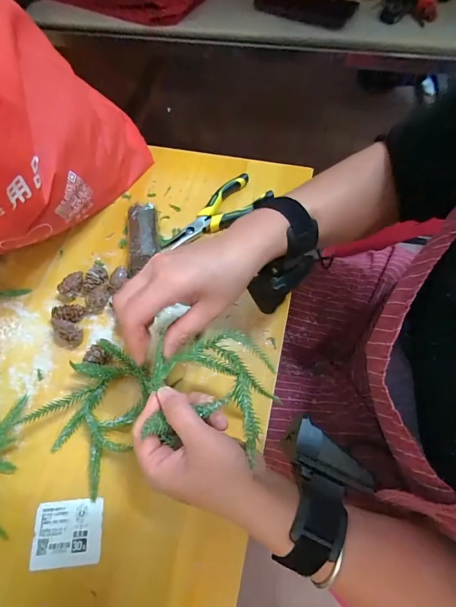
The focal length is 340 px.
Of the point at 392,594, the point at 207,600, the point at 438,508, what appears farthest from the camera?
the point at 207,600

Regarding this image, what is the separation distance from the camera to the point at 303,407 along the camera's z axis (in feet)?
1.254

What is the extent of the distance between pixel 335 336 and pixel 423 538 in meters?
0.238

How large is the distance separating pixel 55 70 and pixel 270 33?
0.403 m

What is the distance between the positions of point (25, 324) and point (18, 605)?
0.257 metres

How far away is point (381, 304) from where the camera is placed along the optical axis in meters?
0.438

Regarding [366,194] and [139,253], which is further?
[139,253]

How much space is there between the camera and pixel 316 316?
1.488ft

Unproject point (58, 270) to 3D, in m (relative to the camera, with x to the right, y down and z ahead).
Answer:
(-0.210, -0.041, 0.428)

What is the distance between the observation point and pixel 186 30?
1.960ft

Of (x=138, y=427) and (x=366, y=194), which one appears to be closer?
(x=138, y=427)

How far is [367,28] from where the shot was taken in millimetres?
589

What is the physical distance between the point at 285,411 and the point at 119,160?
37.6cm

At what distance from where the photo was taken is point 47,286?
1.374ft

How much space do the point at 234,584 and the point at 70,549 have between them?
0.470 ft

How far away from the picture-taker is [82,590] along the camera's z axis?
0.278m

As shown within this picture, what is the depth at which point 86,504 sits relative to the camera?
308mm

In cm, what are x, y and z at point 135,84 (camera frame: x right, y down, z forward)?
(-19.7, -46.9, 74.0)

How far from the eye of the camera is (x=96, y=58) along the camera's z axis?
67.9 cm

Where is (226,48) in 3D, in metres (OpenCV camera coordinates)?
(-0.002, -0.451, 0.608)

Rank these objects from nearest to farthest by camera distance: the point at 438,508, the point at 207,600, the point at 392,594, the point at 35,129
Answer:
the point at 438,508, the point at 392,594, the point at 207,600, the point at 35,129

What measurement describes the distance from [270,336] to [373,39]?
0.562m

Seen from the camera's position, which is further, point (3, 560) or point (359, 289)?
point (359, 289)
